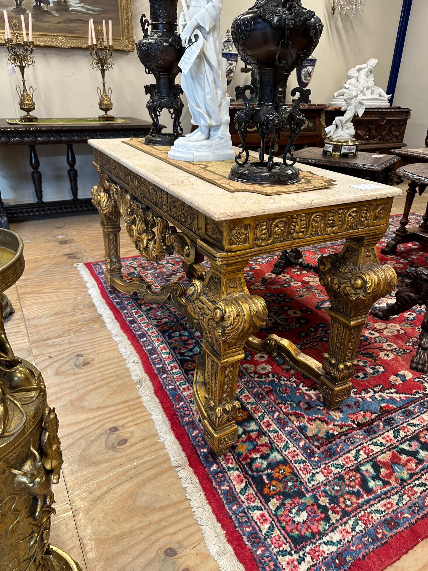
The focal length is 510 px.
teleop here, will the white bisque figurine located at (363, 86) fit between the pads at 0.8 m open?
Answer:
yes
From where the camera stands, is the candelabra with white candle located at (21, 60) or the white bisque figurine located at (363, 86) closer?
Answer:
the candelabra with white candle
What length does the blue and white porcelain vase located at (230, 58) have, in meters?
Answer:
approximately 0.40 m
What's the span of the candelabra with white candle located at (21, 60) along its longest direction, in meters?
Answer:
approximately 0.58 m
please estimate depth for the blue and white porcelain vase located at (230, 58)
Report lengths in meters.
Answer:
approximately 2.96 m
